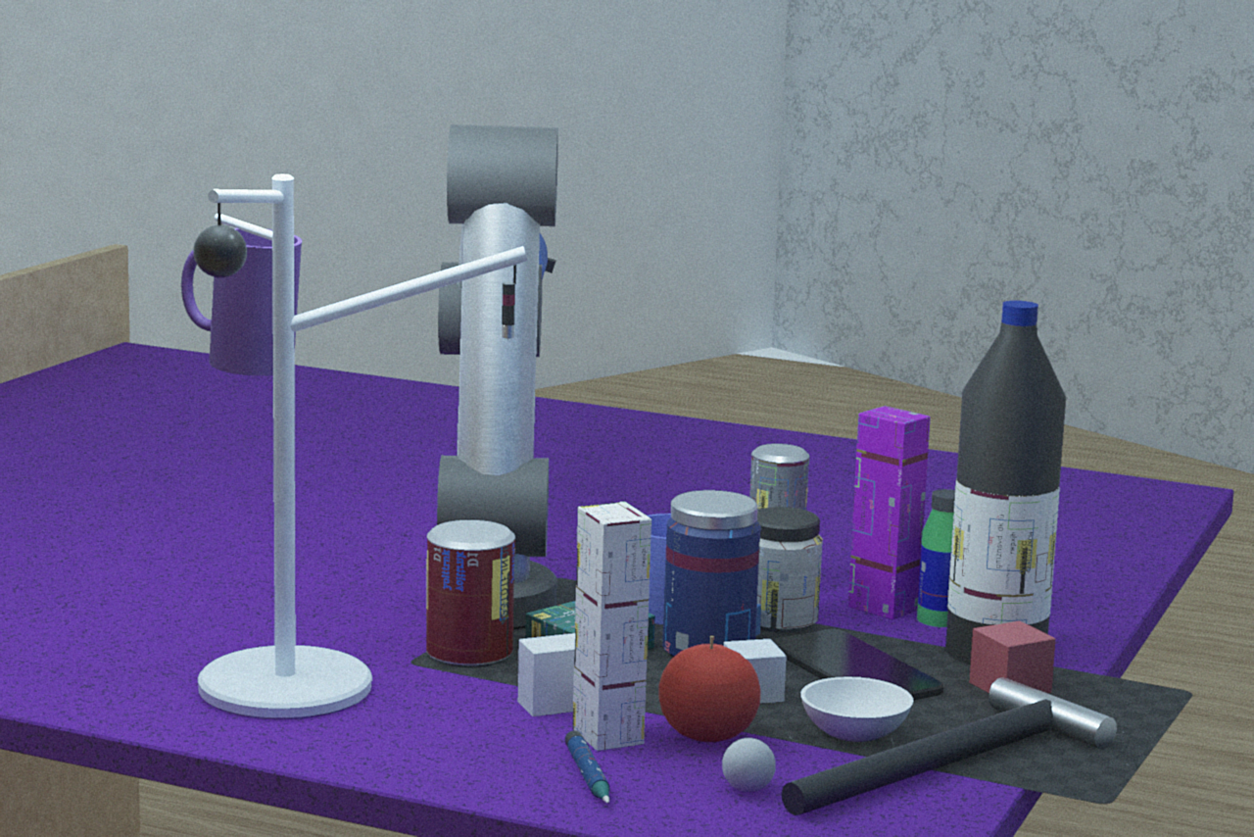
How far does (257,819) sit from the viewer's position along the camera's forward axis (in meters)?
3.747

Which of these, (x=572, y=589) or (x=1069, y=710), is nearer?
(x=1069, y=710)

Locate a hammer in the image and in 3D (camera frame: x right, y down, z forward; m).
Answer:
(954, 746), at (0.251, 0.251, 1.897)

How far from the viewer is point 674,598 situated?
210.2 centimetres

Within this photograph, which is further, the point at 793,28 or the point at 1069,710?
the point at 793,28

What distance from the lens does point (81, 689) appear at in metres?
2.011

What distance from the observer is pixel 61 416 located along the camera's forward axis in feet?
9.360

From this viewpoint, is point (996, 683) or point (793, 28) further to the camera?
point (793, 28)

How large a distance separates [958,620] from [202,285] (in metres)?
3.813

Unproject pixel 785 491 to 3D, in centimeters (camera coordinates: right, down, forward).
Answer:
(14.5, 6.7, 226.8)

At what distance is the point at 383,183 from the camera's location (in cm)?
598.2

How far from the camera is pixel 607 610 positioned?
6.198 feet

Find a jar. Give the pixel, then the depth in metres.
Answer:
(789,568), 2.175 metres

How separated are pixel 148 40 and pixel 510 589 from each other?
365.0 centimetres

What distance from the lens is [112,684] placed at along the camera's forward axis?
6.639 feet

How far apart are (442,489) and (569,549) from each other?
281 mm

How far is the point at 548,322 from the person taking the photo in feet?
21.088

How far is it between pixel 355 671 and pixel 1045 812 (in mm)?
2072

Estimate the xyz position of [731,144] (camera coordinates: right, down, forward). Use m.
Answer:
(0.284, -0.746, 6.736)
